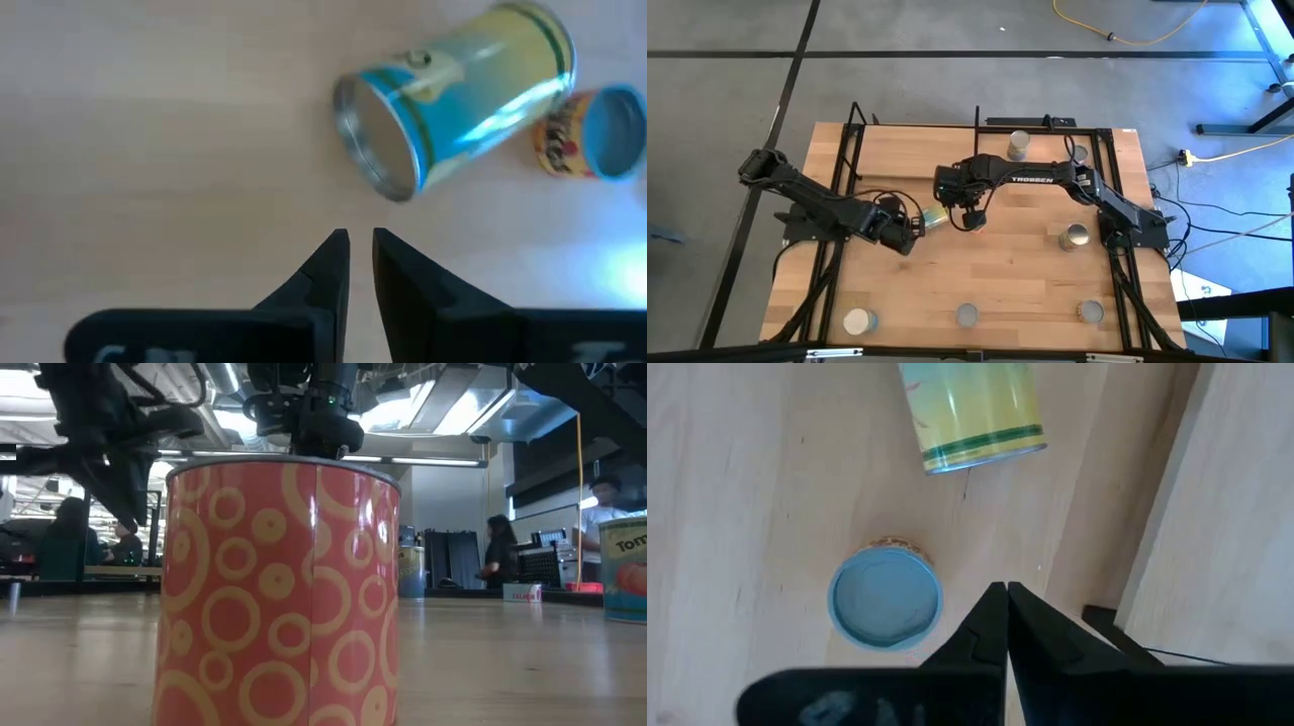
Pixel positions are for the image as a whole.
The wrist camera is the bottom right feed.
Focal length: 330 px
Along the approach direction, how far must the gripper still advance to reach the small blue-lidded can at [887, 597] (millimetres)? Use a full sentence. To be level with the small blue-lidded can at [887, 597], the gripper must still advance 72 millimetres.
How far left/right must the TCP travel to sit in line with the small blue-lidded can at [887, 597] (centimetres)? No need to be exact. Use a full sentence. The arm's lateral step to align the jaws with the small blue-lidded can at [887, 597] is 6 centimetres left.
